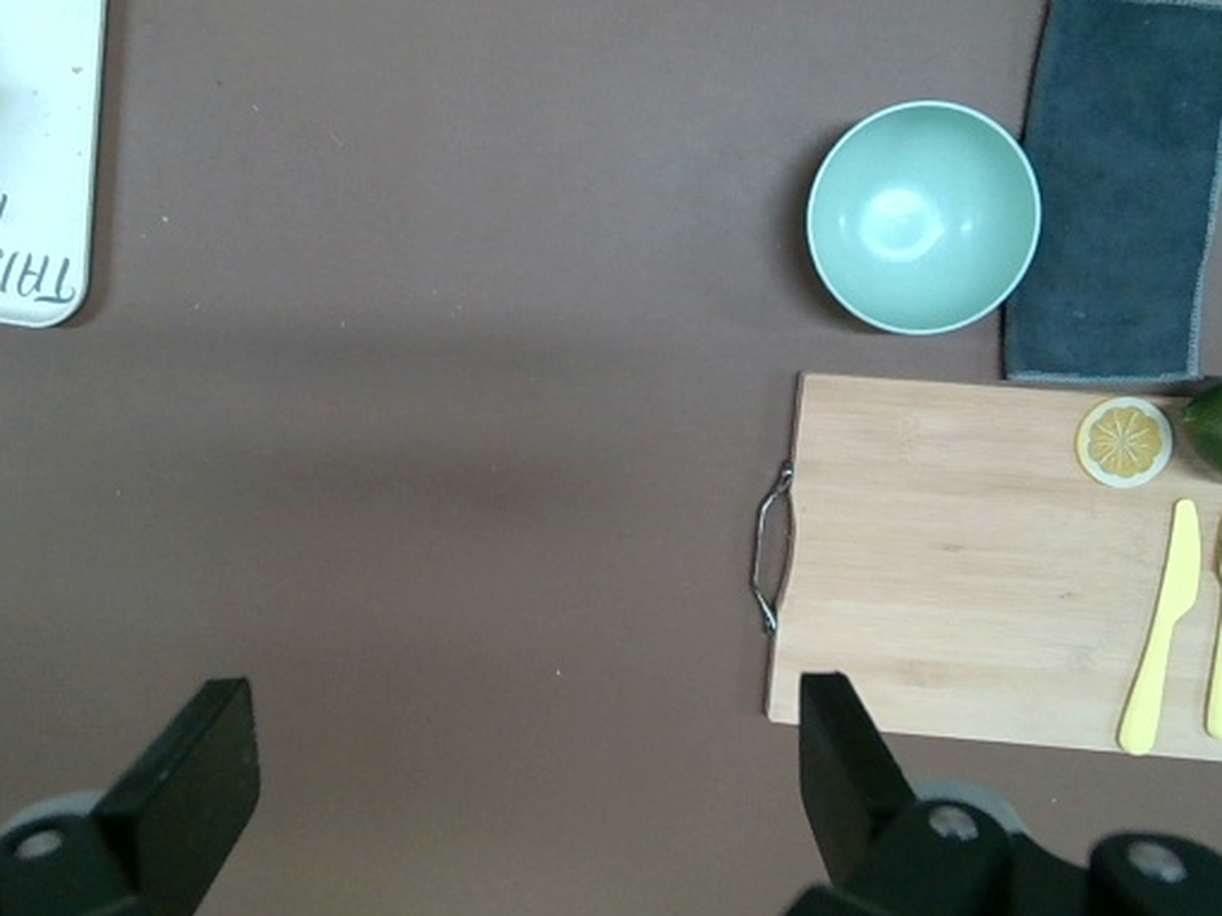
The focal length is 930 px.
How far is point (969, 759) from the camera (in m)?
0.622
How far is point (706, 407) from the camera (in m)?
0.605
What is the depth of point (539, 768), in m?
0.642
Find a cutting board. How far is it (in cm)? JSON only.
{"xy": [972, 577], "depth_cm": 59.8}
